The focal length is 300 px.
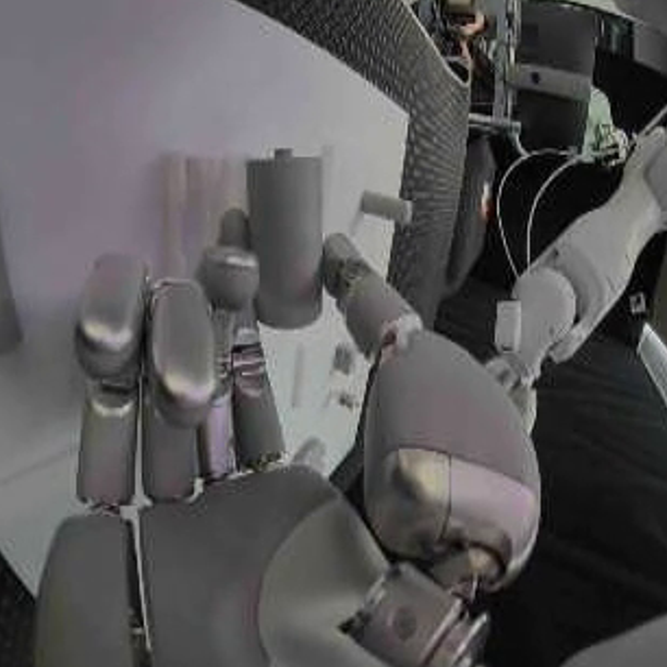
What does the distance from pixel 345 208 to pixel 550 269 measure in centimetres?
30.0

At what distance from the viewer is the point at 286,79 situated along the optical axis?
5.47 inches

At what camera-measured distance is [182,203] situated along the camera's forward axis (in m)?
0.108

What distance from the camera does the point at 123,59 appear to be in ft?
0.230

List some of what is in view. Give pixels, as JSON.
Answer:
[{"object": "small grey upright cylinder", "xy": [286, 234]}]

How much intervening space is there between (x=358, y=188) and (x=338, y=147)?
0.041 meters

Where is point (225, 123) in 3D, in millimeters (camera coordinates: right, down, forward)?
(-50, -81, 118)

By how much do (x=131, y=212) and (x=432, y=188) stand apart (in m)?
0.443

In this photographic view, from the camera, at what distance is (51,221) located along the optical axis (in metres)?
0.069

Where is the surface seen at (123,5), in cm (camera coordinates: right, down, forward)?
(-7.5, -9.8, 6.1)

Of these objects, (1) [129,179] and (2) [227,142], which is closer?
(1) [129,179]

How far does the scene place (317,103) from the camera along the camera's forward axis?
0.164 meters

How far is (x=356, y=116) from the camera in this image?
8.02 inches

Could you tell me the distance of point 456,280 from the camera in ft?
4.740

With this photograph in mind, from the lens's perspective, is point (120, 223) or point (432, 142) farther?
point (432, 142)

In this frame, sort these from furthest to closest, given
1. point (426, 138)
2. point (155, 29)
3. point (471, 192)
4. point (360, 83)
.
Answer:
point (471, 192) → point (426, 138) → point (360, 83) → point (155, 29)

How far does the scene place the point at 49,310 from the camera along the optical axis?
3.01 inches

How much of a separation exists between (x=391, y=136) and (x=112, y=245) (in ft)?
0.850
